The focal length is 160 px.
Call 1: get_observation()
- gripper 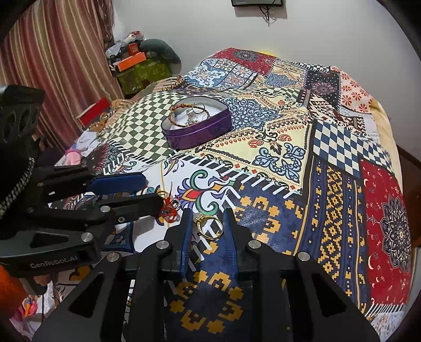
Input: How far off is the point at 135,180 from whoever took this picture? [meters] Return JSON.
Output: {"result_m": 0.142}
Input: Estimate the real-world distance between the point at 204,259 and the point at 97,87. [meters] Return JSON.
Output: {"result_m": 1.972}
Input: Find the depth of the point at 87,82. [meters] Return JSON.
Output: {"result_m": 1.199}
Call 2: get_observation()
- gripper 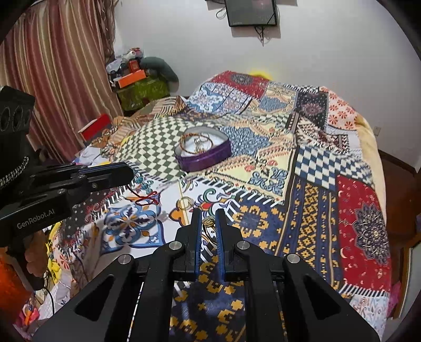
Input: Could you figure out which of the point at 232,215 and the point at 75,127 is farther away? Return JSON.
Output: {"result": "point at 75,127"}
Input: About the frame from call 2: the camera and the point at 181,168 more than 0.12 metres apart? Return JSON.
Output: {"result": true}
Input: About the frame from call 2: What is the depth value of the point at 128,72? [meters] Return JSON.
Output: {"result_m": 1.247}
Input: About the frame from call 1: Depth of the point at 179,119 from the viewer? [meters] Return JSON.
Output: {"result_m": 0.231}
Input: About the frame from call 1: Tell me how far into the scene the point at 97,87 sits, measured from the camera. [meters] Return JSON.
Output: {"result_m": 1.313}
